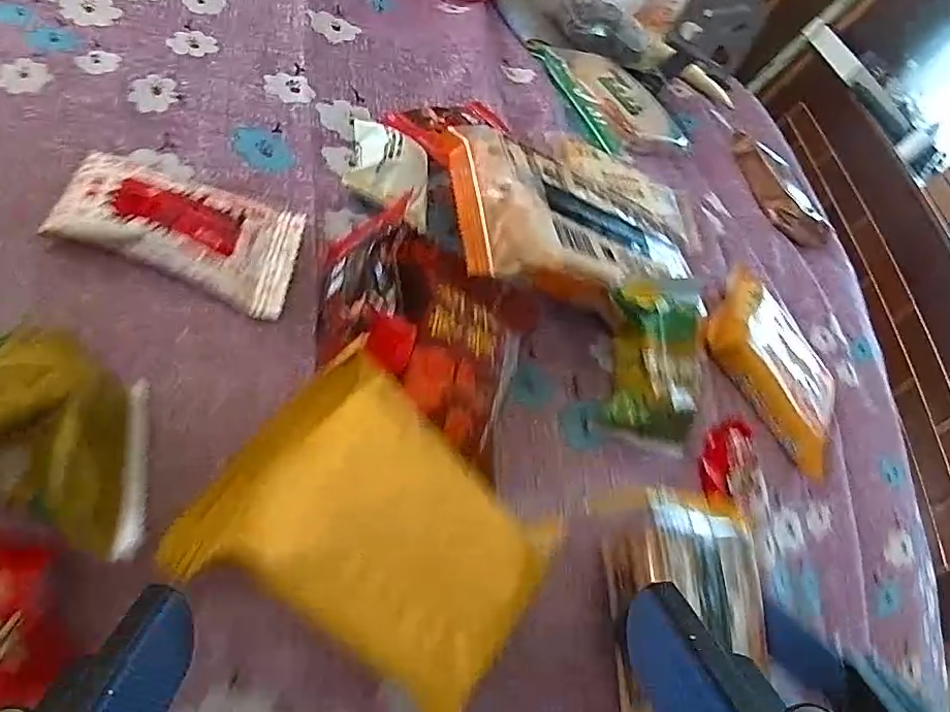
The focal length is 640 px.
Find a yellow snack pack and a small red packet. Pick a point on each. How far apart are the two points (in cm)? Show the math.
Yellow snack pack: at (350, 507), depth ≈ 12.9 cm
Small red packet: at (12, 637), depth ≈ 10.2 cm
Gap across the image ≈ 7.0 cm
Depth gap = 12.9 − 10.2 = 2.7 cm
Total distance = √(gap across the image² + depth gap²) = √(7.0² + 2.7²) = 7.5 cm
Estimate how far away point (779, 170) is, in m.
0.41
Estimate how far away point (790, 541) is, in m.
0.26
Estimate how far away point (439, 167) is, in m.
0.22
